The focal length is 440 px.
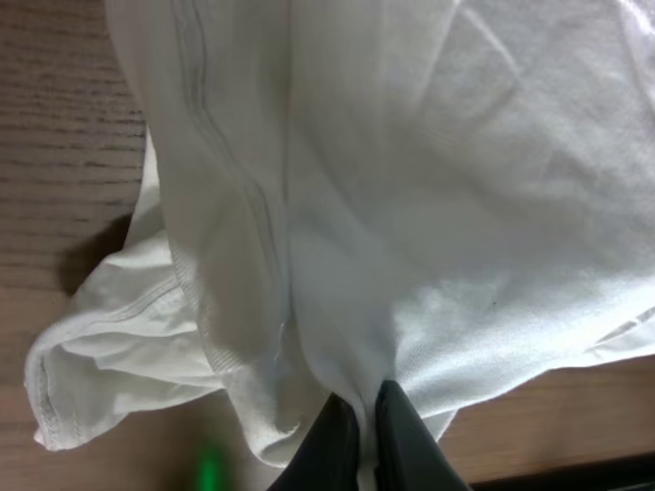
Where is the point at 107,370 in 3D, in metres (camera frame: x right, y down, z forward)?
(-0.079, 0.045, 0.168)

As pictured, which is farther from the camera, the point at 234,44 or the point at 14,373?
the point at 14,373

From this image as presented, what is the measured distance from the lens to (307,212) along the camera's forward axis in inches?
5.91

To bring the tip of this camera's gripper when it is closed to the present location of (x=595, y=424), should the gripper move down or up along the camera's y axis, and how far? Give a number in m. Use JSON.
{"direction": "down", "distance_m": 0.100}

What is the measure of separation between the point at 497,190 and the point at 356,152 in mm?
59

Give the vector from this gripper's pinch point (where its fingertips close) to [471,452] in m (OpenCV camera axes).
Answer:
(0.092, 0.110, 0.203)

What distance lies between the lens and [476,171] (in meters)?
0.161

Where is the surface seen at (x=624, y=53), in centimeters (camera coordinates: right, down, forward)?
(10.6, -6.9, 14.7)

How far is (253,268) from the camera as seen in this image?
142 mm

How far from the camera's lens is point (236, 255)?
0.468 ft

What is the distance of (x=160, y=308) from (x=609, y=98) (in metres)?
0.179

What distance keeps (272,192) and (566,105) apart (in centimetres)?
11.1

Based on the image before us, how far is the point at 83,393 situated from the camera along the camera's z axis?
16.1 cm

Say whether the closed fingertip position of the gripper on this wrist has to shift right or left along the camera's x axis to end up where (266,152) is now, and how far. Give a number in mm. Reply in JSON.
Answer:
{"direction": "left", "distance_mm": 27}

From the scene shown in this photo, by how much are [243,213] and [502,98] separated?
0.097m

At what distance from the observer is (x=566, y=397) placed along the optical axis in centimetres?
27.8

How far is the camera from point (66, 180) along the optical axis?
146 mm

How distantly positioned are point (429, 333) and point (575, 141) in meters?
0.093

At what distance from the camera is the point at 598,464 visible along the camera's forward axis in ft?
1.159

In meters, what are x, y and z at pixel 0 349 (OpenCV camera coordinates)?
(-0.124, 0.040, 0.180)

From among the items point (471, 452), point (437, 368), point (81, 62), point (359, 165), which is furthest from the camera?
point (471, 452)

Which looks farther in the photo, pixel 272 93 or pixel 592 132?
pixel 592 132

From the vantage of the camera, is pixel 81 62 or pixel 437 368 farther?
pixel 437 368

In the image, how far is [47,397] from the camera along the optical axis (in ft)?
0.499

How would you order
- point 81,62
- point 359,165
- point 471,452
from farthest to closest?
1. point 471,452
2. point 359,165
3. point 81,62

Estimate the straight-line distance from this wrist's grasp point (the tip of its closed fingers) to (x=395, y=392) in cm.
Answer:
1.4
